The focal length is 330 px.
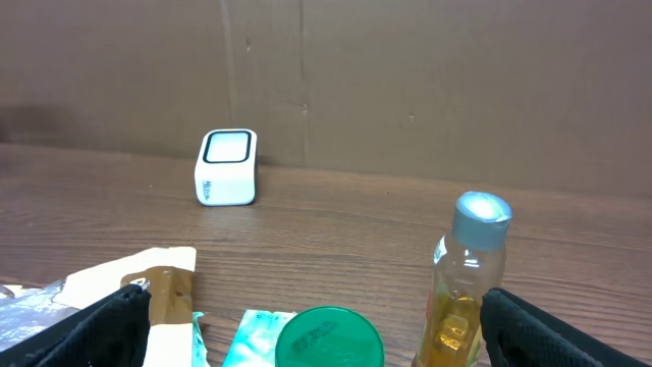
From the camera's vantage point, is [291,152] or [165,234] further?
[291,152]

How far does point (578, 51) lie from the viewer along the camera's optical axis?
0.48 metres

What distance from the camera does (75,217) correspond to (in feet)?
1.59

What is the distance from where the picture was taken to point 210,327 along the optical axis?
30.8 centimetres

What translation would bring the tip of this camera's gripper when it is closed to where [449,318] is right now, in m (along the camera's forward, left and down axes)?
(0.116, -0.081, 0.053)

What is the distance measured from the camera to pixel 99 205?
1.695ft

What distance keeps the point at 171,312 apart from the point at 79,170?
0.53 m

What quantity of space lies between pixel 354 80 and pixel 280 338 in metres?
0.47

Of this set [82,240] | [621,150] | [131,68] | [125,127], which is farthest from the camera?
[125,127]

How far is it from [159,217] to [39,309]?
0.718 feet

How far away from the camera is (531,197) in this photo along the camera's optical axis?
1.793 feet

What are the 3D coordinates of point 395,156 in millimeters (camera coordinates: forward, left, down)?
(610, -134, -47)

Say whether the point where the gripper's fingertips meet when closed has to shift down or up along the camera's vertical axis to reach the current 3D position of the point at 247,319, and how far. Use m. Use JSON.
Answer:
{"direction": "down", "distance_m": 0.085}

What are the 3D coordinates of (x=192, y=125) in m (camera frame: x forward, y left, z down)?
(0.680, 0.270, -0.115)

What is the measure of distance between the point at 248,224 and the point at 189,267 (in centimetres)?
14.6

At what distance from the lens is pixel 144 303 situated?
93mm

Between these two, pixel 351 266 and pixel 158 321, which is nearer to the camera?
pixel 158 321

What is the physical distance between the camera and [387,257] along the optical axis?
1.329 ft

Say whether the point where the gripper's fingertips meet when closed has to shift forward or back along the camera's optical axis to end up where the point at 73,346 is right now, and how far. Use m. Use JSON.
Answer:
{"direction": "back", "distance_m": 0.028}

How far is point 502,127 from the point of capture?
54.8cm

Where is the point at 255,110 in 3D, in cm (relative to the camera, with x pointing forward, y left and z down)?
(63.4, 13.0, -13.6)

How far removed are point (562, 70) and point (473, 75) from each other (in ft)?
0.42

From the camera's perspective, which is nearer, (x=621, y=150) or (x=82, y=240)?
(x=82, y=240)

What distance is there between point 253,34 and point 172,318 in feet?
1.57

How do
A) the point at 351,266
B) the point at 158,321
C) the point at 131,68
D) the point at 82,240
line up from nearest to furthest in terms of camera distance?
the point at 158,321 → the point at 351,266 → the point at 82,240 → the point at 131,68

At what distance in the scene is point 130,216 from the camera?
488 mm

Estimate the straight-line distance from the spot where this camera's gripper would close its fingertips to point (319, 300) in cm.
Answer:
26.1
